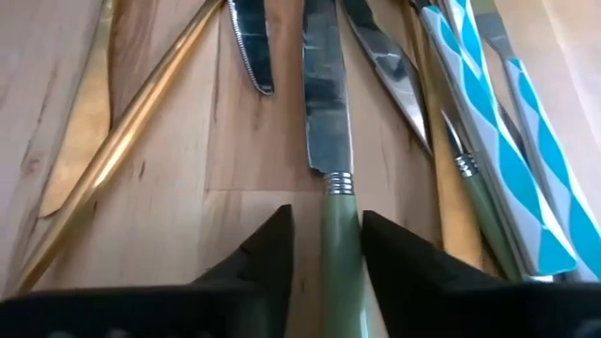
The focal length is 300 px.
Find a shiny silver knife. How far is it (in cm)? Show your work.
Location: (245, 14)
Opposite edges: (240, 49), (268, 43)
Span in the image = sqrt((268 - 240)**2 + (49 - 43)**2) = 29 px
True span ~ 1.1 cm
Depth = focal length * true span / span in the image = 300 * 1.1 / 29 = 11.4 cm
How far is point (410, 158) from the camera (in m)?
0.11
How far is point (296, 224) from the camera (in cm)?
10.2
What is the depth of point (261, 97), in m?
0.11
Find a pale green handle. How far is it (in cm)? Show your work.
Location: (343, 270)
Opposite edges: (322, 266), (363, 265)
Span in the image = sqrt((363 - 322)**2 + (266 - 265)**2) = 41 px
True span ~ 1.3 cm
Depth = focal length * true span / span in the image = 300 * 1.3 / 41 = 9.5 cm
